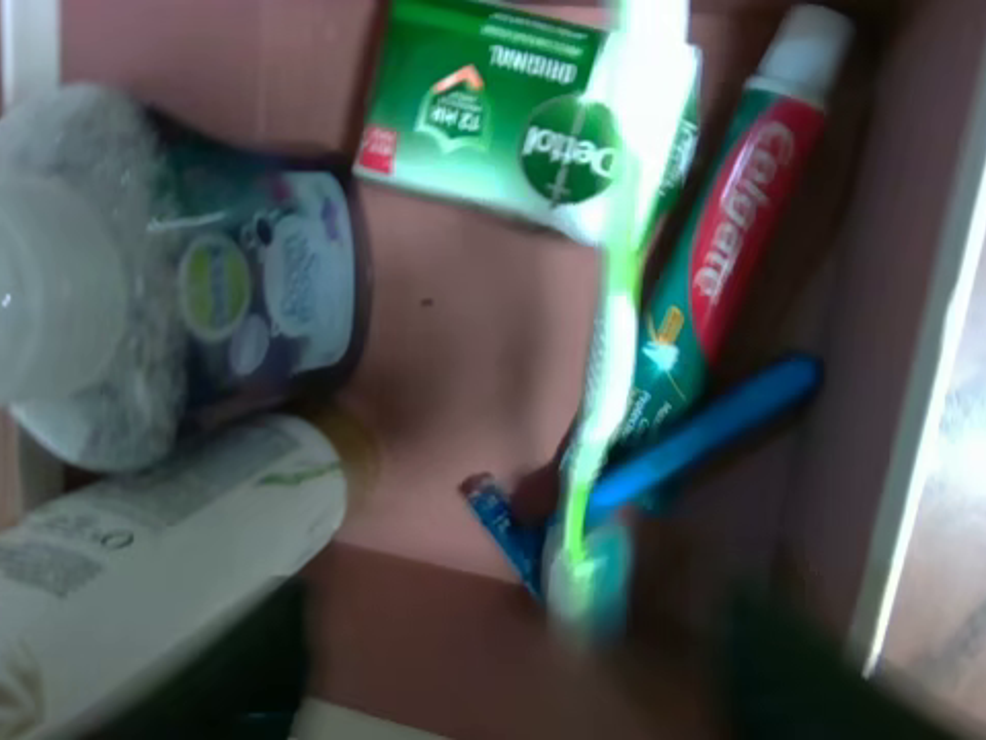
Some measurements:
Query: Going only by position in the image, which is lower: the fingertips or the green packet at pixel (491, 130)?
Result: the fingertips
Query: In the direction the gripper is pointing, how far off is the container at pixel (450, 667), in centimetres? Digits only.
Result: 6.2
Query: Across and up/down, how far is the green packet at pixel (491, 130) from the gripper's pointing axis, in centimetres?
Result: 0.2 to the left; 5.1 up
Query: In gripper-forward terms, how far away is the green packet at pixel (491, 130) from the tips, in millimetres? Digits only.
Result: 122
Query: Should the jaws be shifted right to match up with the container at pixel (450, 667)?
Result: no
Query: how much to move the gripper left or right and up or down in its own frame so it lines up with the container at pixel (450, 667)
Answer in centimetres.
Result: 1.3 to the left; 8.5 down
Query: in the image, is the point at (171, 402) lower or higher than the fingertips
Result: higher
